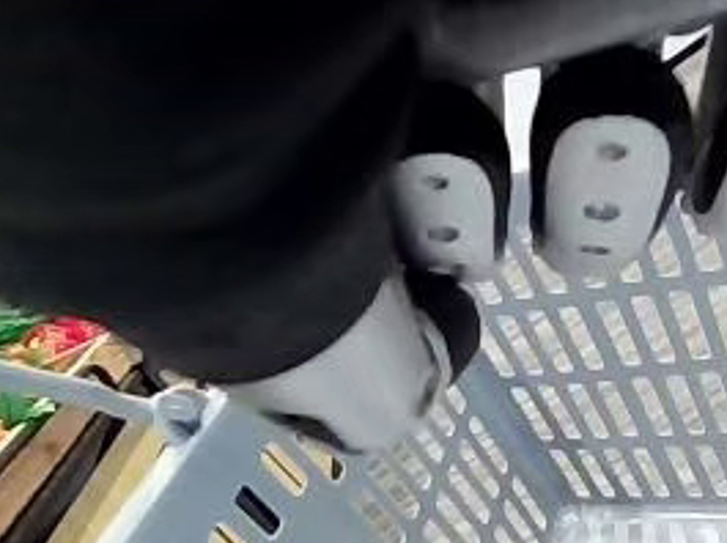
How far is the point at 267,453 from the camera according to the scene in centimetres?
26.1

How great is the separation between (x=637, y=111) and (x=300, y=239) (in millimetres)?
36

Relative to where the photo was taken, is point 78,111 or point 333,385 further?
point 333,385

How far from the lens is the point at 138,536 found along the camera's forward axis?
22.9cm

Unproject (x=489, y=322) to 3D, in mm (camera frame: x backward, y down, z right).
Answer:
(-340, 21, 53)

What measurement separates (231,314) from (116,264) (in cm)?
1.0

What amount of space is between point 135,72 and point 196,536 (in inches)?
8.18

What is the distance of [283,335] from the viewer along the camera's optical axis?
0.254 ft

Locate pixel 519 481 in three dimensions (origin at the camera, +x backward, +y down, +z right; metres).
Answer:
(-0.369, 0.096, 0.072)

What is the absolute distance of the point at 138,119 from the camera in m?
0.06

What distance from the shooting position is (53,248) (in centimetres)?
6.5

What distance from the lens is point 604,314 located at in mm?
308

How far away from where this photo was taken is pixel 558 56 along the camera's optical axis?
0.07 metres

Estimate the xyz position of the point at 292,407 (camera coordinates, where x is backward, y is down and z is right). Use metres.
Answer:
(-0.093, 0.015, -0.008)

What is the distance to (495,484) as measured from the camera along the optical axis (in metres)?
0.35

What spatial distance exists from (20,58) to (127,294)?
2.2cm

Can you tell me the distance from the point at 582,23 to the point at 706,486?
1.058 feet

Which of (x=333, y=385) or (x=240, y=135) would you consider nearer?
(x=240, y=135)

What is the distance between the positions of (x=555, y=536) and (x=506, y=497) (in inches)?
1.43

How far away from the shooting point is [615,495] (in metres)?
0.37
